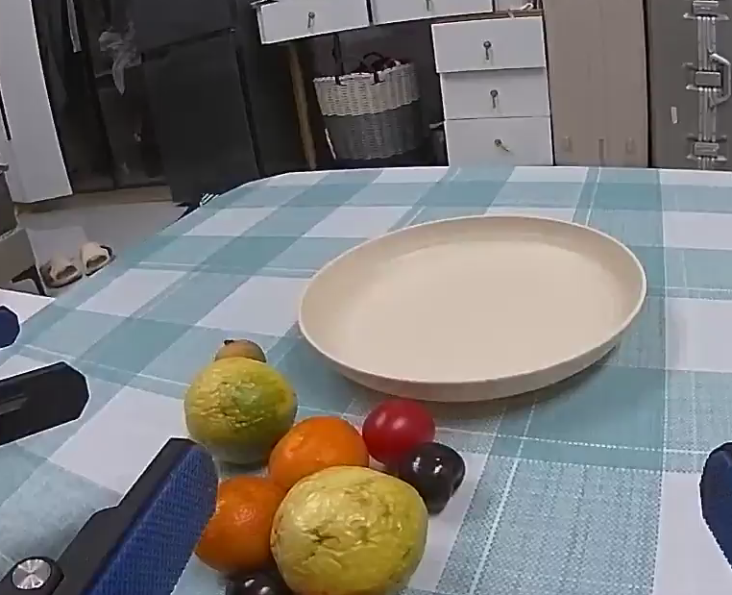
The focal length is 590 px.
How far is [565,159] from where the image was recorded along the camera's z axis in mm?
2105

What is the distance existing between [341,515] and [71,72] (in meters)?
3.771

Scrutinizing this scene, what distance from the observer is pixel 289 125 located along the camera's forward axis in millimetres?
2812

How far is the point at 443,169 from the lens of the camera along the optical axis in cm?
77.4

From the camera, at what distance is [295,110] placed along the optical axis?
9.308ft

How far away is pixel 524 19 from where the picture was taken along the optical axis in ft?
6.459

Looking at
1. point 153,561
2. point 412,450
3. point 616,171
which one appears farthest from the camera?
point 616,171

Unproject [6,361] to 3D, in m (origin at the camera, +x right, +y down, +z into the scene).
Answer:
(-0.341, 0.061, 0.476)

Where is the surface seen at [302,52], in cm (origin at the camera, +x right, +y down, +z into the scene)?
(-33.3, -115.8, 263.2)

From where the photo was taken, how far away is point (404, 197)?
0.685 meters

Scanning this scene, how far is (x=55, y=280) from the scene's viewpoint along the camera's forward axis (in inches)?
86.53

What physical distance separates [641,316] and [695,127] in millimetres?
1849

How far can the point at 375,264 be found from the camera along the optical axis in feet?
1.519

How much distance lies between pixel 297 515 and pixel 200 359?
243mm

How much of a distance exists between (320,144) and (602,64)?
4.674 ft

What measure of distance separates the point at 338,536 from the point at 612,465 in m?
0.141

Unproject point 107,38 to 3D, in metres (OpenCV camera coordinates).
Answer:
(-1.553, -1.455, 2.944)

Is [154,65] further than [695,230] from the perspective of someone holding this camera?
Yes

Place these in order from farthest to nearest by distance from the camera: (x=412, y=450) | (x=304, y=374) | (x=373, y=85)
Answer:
(x=373, y=85) > (x=304, y=374) > (x=412, y=450)

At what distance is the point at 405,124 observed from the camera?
2417mm

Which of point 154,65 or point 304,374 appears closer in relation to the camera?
point 304,374

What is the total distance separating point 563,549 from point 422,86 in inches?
96.67

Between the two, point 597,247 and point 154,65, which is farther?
point 154,65
